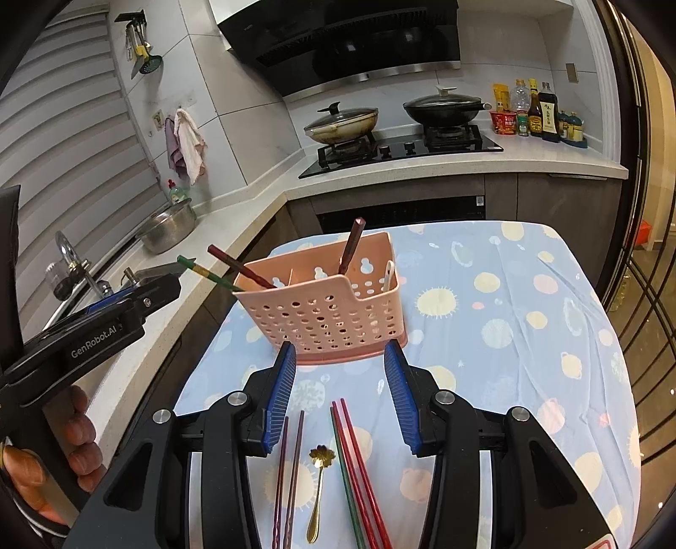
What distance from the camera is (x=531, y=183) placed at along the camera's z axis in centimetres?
62.6

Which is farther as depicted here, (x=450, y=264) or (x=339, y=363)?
(x=450, y=264)

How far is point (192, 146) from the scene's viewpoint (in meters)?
0.770

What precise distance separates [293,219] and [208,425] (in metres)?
0.940

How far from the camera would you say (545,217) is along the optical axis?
0.681 m

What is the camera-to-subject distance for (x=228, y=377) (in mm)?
368

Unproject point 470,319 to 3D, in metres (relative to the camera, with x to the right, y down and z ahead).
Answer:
(0.184, 0.050, 0.333)

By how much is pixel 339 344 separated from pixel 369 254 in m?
0.118

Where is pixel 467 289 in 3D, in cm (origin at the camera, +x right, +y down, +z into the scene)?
(19.9, 0.9, 37.7)

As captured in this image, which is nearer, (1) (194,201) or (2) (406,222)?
(2) (406,222)

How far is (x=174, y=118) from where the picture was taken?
2.356 ft

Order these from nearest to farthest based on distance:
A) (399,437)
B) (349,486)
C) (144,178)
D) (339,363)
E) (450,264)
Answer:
(349,486), (399,437), (339,363), (450,264), (144,178)

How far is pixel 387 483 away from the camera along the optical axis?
207 mm

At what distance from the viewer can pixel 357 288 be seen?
344 mm

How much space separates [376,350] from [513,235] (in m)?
0.355

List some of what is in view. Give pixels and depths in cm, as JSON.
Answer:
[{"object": "pink perforated utensil basket", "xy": [329, 312], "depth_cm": 28.7}, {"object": "white spoon handle", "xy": [389, 274], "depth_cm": 30.2}, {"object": "blue patterned tablecloth", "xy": [507, 330], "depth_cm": 29.9}, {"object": "gold flower spoon", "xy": [318, 481], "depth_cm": 22.5}]

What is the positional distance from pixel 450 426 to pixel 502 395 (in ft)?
0.814

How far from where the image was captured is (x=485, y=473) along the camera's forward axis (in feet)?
0.594
